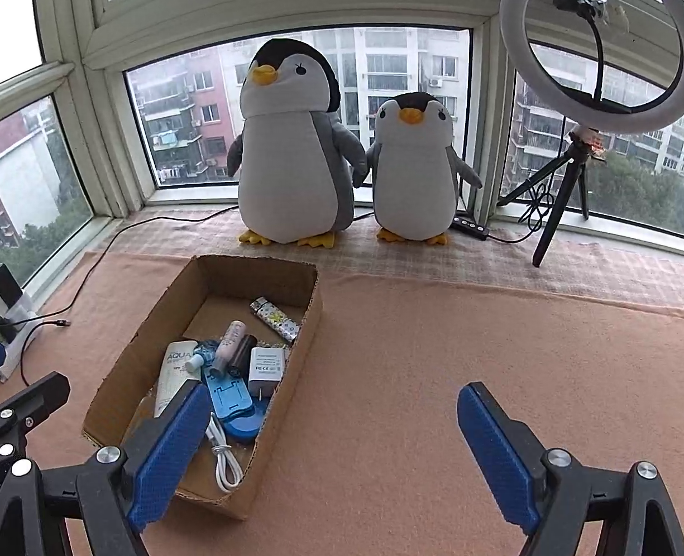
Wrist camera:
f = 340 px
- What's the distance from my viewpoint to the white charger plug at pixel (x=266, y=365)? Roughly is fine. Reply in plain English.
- The camera is 308 millimeters from the white charger plug at pixel (x=266, y=365).
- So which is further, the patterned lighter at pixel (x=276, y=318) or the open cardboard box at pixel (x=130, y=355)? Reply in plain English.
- The patterned lighter lies farther out.
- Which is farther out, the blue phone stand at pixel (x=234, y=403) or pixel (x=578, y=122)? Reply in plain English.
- Pixel (x=578, y=122) is further away.
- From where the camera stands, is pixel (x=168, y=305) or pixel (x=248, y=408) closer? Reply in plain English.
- Pixel (x=248, y=408) sits closer.
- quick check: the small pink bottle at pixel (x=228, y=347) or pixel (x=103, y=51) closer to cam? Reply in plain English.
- That's the small pink bottle at pixel (x=228, y=347).
